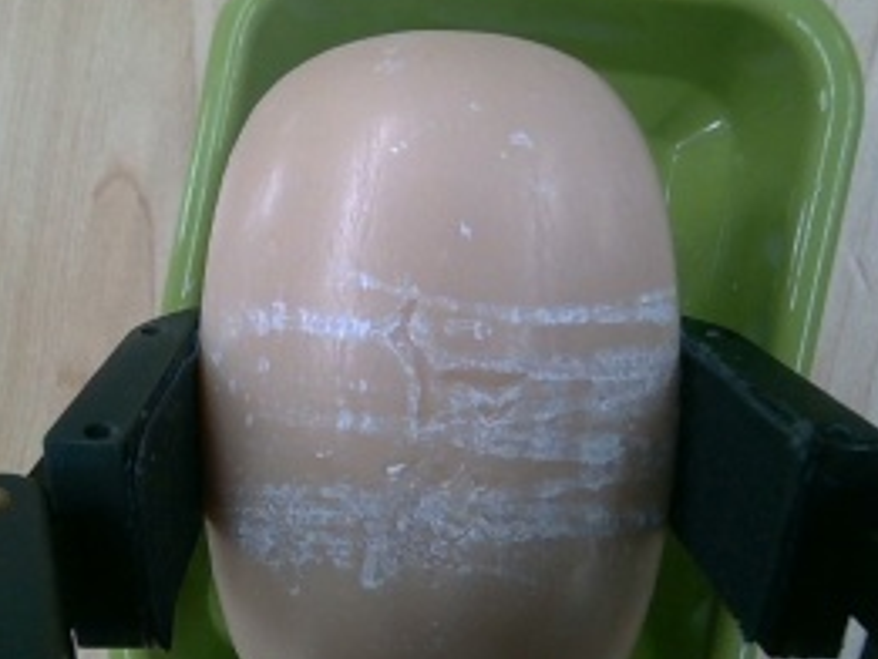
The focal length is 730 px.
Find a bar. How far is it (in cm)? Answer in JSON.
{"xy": [439, 388], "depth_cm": 7.3}
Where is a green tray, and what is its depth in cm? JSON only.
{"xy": [802, 152], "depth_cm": 10.0}
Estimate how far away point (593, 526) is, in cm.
7.6
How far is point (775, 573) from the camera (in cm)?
7.0
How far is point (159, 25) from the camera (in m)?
0.148
